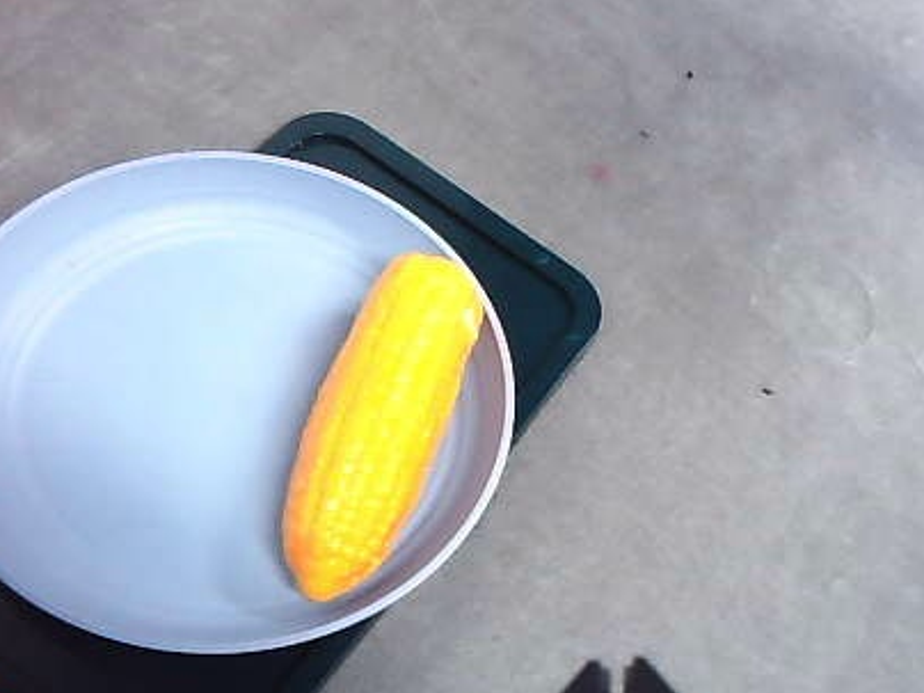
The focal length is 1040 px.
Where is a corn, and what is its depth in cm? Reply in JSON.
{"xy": [380, 421], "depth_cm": 37.9}
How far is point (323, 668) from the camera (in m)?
0.367
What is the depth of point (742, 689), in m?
0.411
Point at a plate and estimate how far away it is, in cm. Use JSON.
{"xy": [76, 417], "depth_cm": 38.4}
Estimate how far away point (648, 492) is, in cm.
43.9
